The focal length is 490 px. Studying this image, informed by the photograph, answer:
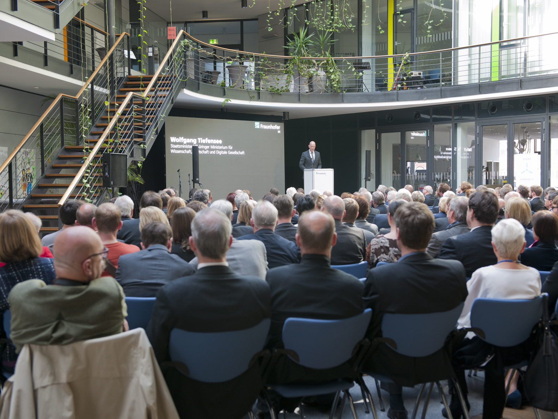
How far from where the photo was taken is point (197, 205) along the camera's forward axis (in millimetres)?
4840

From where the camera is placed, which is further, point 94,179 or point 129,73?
point 129,73

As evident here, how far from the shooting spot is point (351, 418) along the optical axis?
117 inches

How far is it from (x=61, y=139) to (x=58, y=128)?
1.99 m

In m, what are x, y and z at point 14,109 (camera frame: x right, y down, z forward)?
(-5.28, -1.99, 9.75)

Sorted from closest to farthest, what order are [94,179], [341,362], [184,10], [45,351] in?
[45,351]
[341,362]
[94,179]
[184,10]

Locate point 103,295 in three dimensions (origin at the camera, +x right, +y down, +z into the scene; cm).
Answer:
(-73, 35, 203)

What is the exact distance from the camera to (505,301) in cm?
248

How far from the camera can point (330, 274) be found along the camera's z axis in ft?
7.72

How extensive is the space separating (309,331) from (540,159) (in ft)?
38.2

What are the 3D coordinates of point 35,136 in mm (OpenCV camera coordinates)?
(-4926, -1472, 9904)

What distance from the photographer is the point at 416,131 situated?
13861 millimetres

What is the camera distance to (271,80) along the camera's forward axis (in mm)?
12648

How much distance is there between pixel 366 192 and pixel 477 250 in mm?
4780

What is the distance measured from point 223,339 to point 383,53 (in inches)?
554

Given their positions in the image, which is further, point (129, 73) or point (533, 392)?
point (129, 73)

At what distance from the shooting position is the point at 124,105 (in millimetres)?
8272

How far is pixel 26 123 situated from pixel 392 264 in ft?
32.0

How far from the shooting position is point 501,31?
42.1 ft

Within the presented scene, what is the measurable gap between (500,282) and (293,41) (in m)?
12.7

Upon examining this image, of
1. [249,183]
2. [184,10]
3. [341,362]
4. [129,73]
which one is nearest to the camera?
[341,362]

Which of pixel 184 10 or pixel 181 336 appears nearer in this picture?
pixel 181 336

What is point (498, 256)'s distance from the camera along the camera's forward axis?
111 inches
